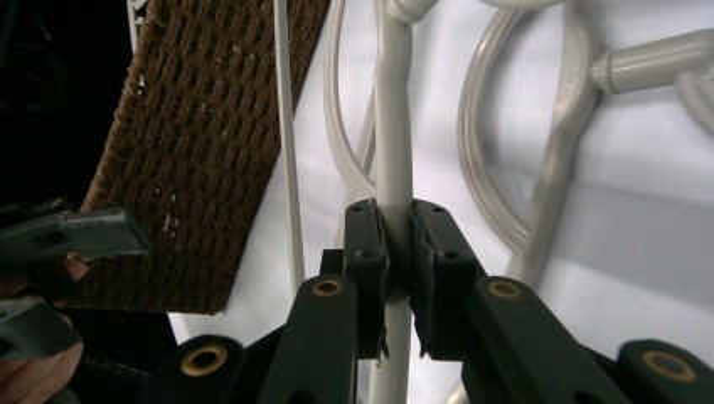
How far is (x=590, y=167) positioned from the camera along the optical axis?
0.388ft

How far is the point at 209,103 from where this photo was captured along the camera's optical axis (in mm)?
285

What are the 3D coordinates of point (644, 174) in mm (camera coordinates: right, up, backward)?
(84, 8, -106)

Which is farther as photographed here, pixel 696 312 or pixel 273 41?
pixel 273 41

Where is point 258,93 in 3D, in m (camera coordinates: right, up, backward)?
(-0.080, 0.089, -0.300)

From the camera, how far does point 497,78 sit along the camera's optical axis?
15.5 centimetres

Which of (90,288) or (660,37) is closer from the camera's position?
(660,37)

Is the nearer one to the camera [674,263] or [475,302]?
[475,302]

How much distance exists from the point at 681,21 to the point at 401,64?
8.7cm

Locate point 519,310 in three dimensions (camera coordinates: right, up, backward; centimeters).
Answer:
(2.8, -1.9, -6.2)

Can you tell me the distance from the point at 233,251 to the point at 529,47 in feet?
0.903

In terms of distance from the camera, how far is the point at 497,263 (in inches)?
5.38

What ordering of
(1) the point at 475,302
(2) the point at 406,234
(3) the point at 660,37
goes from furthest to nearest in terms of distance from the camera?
1. (3) the point at 660,37
2. (2) the point at 406,234
3. (1) the point at 475,302

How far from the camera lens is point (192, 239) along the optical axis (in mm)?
306

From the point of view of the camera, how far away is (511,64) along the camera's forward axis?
0.151 meters

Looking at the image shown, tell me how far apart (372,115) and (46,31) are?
3.034ft

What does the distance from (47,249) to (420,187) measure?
192 mm

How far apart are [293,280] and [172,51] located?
0.187 meters

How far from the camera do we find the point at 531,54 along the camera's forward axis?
144mm

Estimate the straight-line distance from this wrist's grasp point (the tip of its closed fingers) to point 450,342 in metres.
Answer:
0.046

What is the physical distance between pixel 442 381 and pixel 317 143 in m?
0.183

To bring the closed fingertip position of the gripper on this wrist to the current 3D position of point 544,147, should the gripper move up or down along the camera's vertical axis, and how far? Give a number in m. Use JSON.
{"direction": "up", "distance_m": 0.026}

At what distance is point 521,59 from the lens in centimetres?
14.8

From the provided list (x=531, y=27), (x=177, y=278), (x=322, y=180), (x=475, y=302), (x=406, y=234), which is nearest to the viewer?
(x=475, y=302)

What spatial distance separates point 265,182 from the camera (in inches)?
12.73

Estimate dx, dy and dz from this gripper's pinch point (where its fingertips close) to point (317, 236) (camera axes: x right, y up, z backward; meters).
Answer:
(-0.035, -0.016, -0.132)

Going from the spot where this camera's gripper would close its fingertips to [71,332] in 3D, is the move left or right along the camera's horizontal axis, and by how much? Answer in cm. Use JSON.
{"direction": "left", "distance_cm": 11.5}
